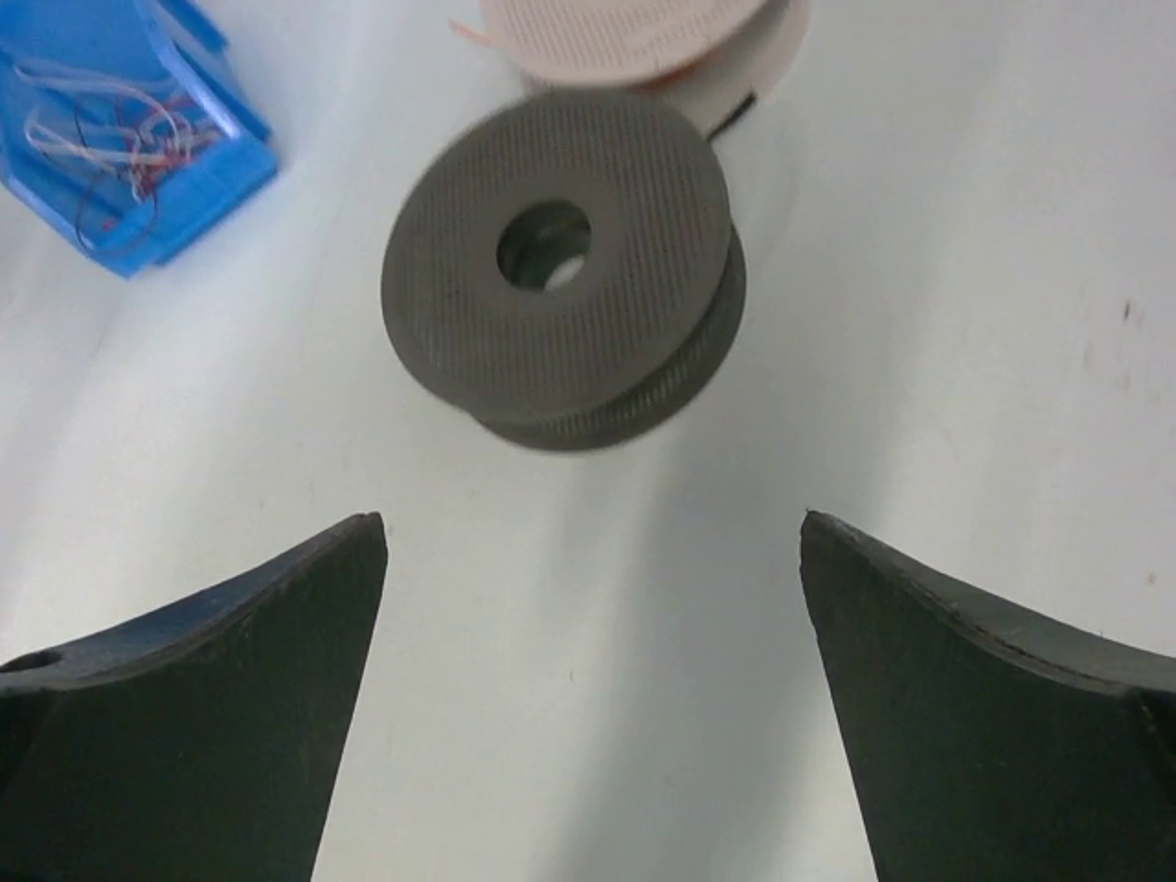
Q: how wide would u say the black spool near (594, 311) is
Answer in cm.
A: 20.4
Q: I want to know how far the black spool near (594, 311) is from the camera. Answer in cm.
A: 36.1
